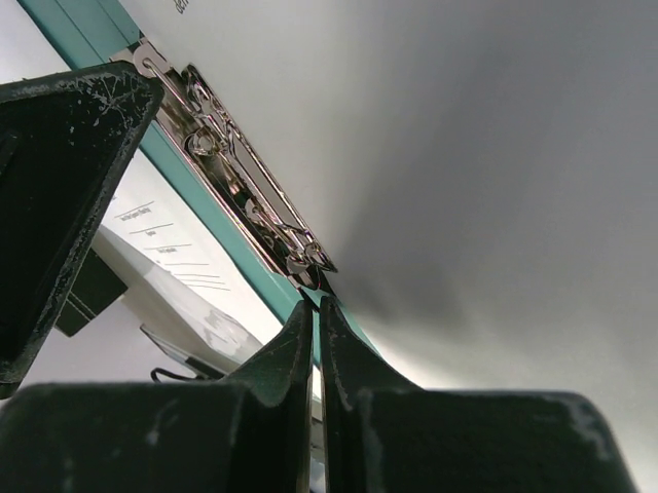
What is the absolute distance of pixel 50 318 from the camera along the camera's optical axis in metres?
0.102

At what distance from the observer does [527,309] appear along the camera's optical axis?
0.092 metres

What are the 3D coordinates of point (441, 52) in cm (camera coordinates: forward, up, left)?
(6.3, 3.1, -1.8)

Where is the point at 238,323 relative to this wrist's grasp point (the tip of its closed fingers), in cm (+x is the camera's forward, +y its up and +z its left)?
(11.1, -2.7, 5.5)

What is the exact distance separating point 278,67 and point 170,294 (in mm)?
293

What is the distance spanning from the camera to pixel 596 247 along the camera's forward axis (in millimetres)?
70

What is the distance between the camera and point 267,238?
0.472 feet

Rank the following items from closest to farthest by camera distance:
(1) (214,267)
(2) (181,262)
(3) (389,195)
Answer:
(3) (389,195) < (1) (214,267) < (2) (181,262)

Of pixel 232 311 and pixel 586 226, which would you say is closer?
pixel 586 226

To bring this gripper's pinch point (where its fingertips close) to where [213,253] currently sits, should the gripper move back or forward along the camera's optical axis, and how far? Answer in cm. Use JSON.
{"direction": "forward", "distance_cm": 4.6}

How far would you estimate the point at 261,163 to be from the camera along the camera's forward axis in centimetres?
11.5

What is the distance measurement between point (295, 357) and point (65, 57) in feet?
0.487

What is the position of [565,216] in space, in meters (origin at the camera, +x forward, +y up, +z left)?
(0.069, 0.006, -0.041)

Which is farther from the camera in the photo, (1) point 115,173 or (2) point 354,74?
(1) point 115,173

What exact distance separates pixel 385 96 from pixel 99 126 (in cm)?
7.9

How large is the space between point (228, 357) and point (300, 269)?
0.865 ft

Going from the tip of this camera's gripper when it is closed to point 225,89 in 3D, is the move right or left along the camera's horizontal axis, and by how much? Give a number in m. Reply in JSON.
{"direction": "left", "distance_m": 0.023}

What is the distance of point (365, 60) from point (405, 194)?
2.9 cm

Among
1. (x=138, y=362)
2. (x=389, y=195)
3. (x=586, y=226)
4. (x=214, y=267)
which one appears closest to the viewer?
(x=586, y=226)

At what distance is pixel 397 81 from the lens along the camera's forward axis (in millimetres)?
70

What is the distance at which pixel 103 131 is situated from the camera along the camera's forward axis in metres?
0.108

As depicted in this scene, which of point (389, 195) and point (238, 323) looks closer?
point (389, 195)

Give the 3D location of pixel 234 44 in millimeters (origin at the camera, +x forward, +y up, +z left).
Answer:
(88, 45, 21)

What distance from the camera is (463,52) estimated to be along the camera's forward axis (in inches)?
2.40

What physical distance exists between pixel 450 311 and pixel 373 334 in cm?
4.6

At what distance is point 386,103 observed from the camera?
2.92 inches

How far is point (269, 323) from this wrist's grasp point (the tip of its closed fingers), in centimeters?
7.7
